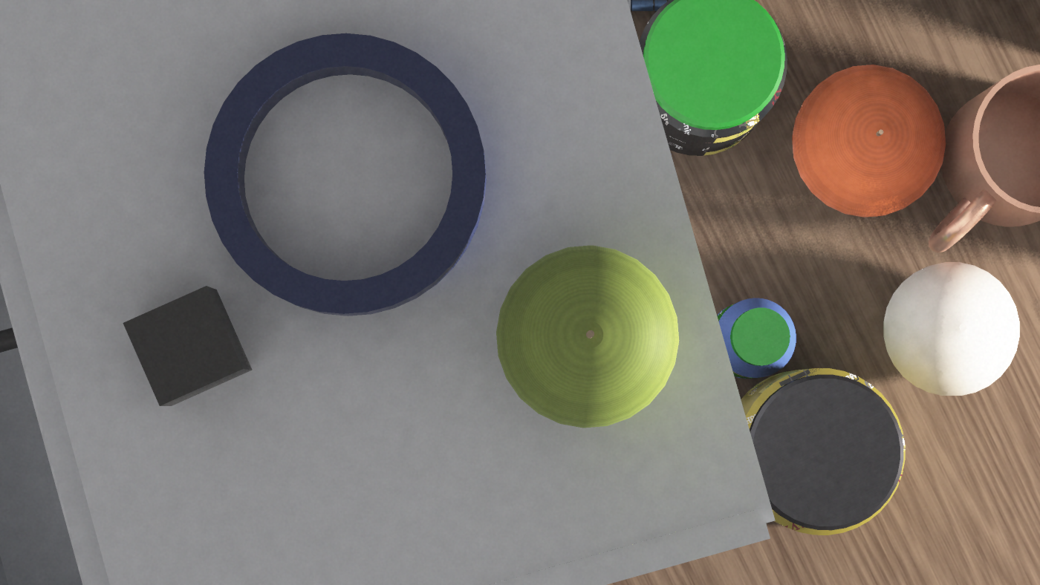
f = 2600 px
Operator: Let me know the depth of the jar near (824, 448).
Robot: The jar near (824, 448) sits about 1.31 m away.
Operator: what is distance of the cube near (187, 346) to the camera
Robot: Maybe 0.91 m.
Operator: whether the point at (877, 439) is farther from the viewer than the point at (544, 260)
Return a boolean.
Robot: true
